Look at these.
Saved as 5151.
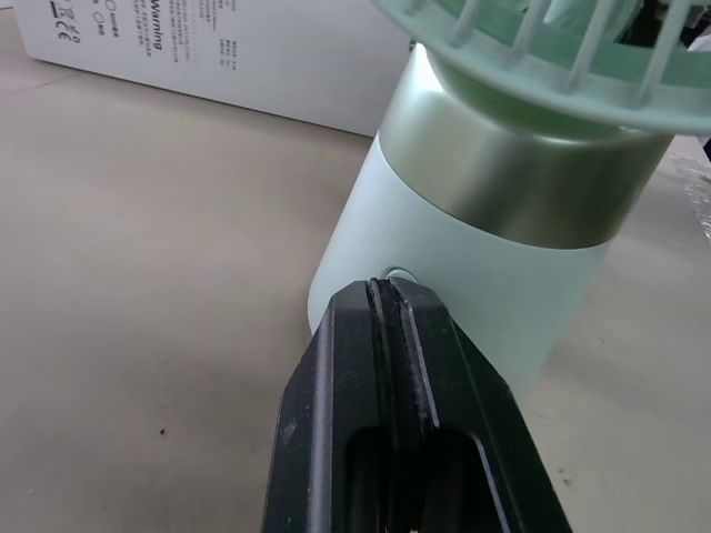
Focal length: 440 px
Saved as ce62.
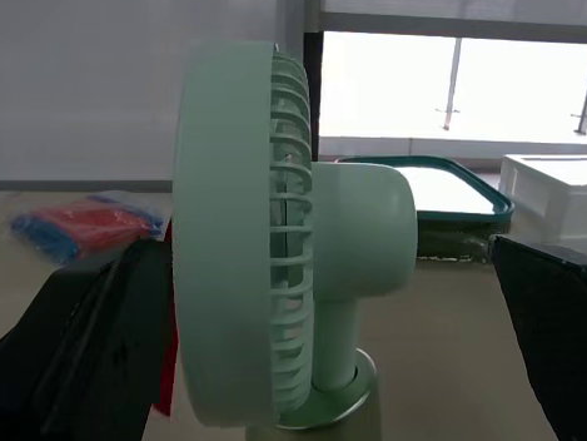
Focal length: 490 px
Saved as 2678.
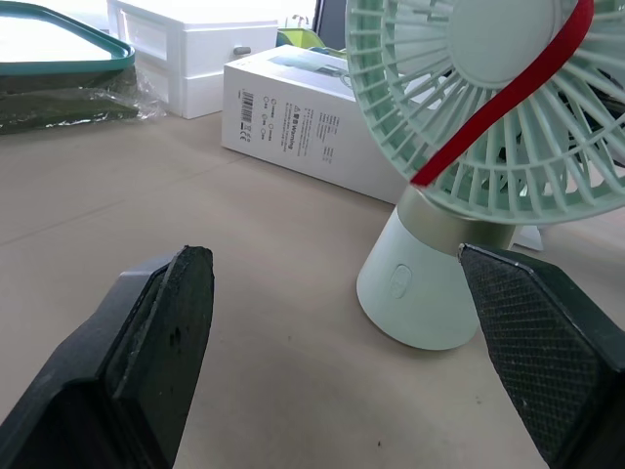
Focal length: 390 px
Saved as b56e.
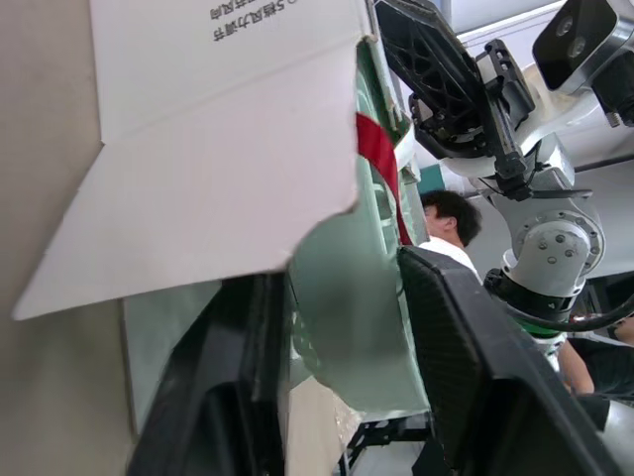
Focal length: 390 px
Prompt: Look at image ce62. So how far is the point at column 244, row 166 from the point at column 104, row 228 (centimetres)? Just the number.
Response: 47.3

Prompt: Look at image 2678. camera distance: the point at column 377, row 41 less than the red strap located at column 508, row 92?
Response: No

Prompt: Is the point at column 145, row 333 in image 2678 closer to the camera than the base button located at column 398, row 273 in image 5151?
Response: Yes

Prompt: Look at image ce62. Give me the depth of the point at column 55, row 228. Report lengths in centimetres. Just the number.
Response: 52.2

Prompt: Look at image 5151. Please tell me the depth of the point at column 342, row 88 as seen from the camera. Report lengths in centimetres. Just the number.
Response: 23.2

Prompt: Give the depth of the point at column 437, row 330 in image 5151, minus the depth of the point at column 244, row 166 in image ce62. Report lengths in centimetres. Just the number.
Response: -2.1

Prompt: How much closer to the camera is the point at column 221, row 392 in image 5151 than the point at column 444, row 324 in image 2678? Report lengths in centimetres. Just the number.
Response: 9.8

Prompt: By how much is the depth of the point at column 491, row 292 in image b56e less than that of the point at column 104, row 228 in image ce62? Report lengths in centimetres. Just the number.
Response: 20.1

